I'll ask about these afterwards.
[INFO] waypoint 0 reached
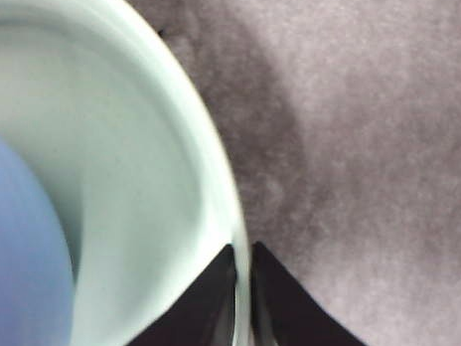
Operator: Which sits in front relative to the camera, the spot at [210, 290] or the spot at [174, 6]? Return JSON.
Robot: {"result": "spot at [210, 290]"}
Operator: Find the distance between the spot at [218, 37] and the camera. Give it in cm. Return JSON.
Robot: {"result_cm": 13.8}
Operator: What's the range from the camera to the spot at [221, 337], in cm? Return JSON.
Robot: {"result_cm": 9.5}
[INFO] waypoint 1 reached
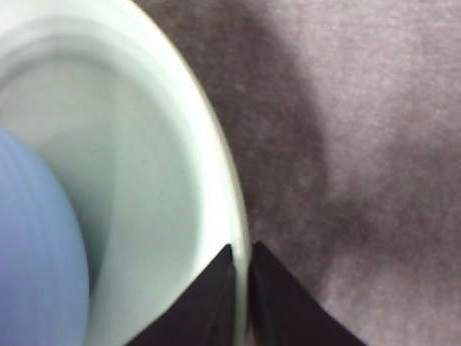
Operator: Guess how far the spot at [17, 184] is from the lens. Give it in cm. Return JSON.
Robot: {"result_cm": 12.2}
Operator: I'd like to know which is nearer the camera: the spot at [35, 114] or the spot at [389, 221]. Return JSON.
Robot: {"result": "spot at [389, 221]"}
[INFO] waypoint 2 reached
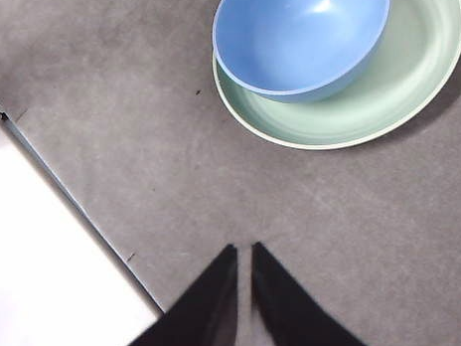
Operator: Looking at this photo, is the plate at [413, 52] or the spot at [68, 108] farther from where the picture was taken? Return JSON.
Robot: {"result": "spot at [68, 108]"}
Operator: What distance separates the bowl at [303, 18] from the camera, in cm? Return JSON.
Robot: {"result_cm": 38.6}
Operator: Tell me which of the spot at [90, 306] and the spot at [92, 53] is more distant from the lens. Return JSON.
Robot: {"result": "spot at [92, 53]"}
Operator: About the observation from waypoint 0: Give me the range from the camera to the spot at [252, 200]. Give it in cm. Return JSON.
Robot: {"result_cm": 13.9}
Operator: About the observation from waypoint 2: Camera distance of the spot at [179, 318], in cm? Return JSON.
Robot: {"result_cm": 8.5}
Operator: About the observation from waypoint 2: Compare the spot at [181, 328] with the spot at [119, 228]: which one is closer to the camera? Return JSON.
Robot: {"result": "spot at [181, 328]"}
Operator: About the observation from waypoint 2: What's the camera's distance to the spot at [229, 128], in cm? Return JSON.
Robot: {"result_cm": 39.0}
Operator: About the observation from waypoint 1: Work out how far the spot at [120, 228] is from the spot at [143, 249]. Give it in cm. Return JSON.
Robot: {"result_cm": 1.2}
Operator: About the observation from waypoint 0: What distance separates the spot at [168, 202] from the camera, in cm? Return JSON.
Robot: {"result_cm": 14.7}
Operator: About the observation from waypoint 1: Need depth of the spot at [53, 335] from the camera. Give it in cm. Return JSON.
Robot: {"result_cm": 12.2}
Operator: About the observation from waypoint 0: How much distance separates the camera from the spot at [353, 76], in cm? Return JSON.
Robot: {"result_cm": 12.6}
